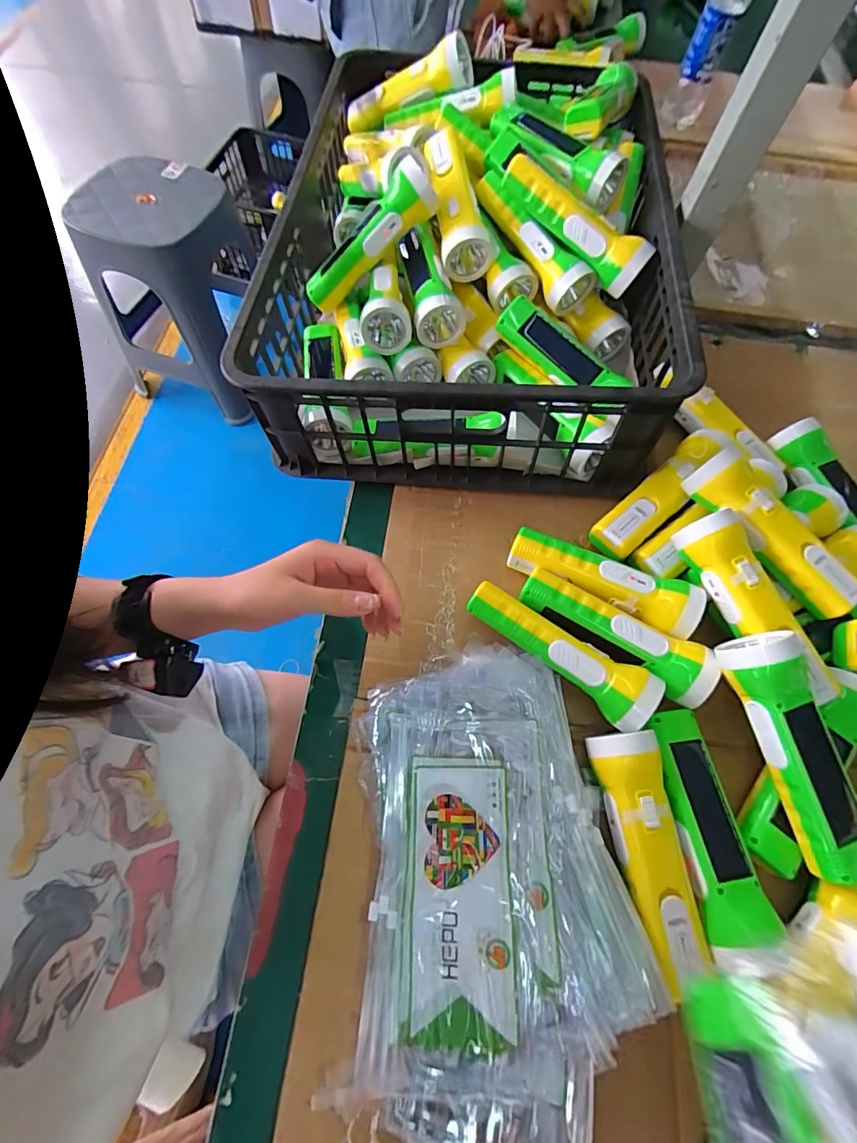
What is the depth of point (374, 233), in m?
0.49
